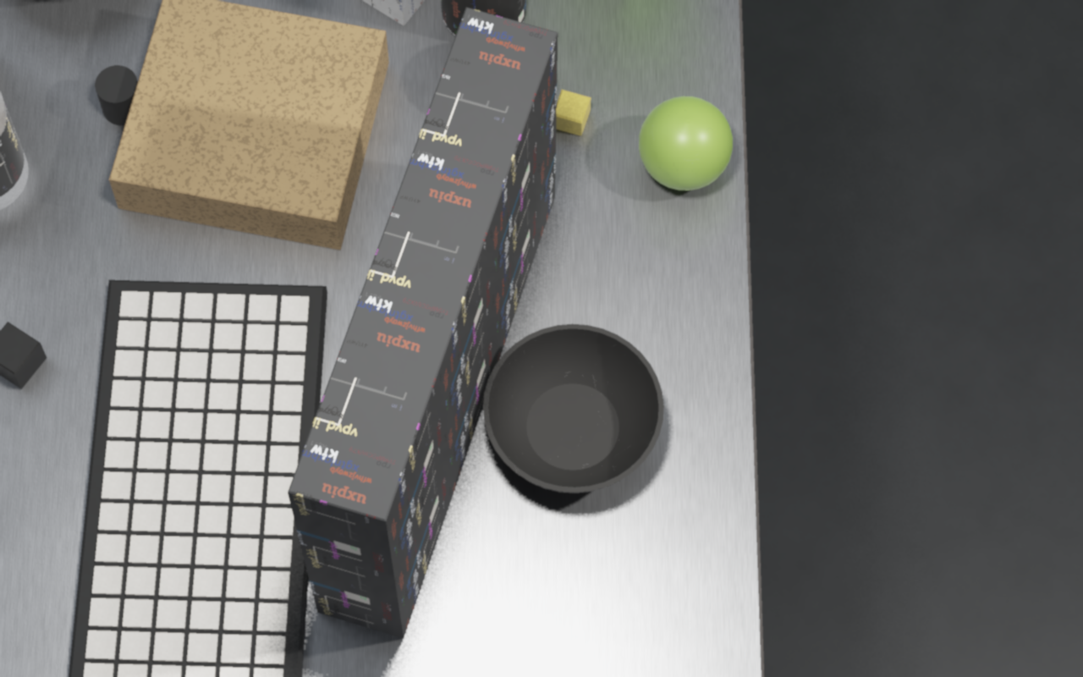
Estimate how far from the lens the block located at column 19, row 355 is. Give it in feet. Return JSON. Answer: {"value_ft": 5.1}
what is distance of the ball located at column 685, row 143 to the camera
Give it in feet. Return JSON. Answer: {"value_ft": 5.2}
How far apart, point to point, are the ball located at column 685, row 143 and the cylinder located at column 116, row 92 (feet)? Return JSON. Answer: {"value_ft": 1.1}
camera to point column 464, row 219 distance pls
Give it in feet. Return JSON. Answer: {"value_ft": 4.6}
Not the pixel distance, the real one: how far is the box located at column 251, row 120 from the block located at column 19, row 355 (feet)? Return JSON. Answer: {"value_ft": 0.6}
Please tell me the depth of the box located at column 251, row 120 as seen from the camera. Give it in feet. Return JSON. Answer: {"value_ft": 5.3}
